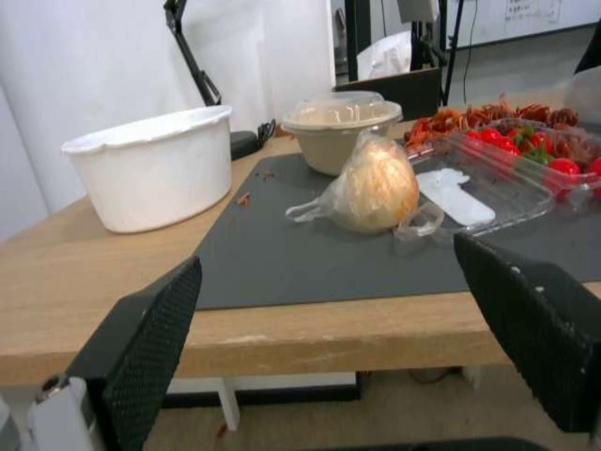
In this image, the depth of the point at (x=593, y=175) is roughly 246 mm.
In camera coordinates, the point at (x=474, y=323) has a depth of 183 mm.
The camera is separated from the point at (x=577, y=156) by 323 mm.
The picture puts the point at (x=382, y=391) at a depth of 1109 mm.
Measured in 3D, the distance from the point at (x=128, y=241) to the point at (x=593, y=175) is 478 mm.
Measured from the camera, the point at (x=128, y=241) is 380 mm away.
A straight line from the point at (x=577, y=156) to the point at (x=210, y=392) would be 1229 mm long.
